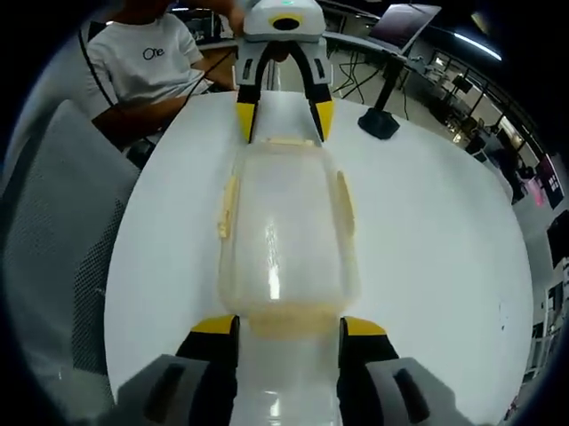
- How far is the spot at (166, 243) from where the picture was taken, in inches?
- 5.8 inches
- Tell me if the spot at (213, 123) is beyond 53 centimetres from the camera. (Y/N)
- N
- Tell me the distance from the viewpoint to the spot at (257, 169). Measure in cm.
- 19.3 centimetres
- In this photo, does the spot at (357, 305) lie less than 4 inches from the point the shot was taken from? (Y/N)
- N
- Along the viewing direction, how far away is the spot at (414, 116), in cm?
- 210.3 centimetres
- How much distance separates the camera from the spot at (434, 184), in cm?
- 23.2 centimetres
